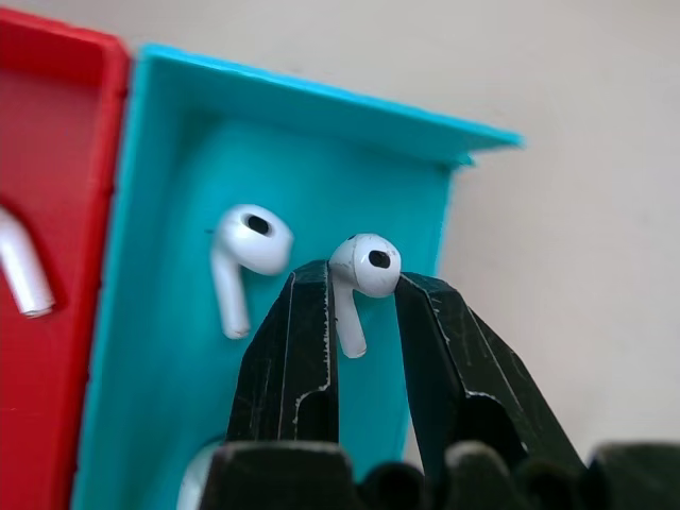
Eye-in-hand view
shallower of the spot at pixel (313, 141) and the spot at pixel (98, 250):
the spot at pixel (98, 250)
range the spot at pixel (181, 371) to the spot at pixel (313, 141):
6.5 cm
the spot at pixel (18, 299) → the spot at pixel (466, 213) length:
10.7 cm
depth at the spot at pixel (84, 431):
7.4 cm
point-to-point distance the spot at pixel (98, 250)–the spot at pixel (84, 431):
3.3 cm
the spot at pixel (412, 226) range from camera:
11.0 cm
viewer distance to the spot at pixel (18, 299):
9.1 cm
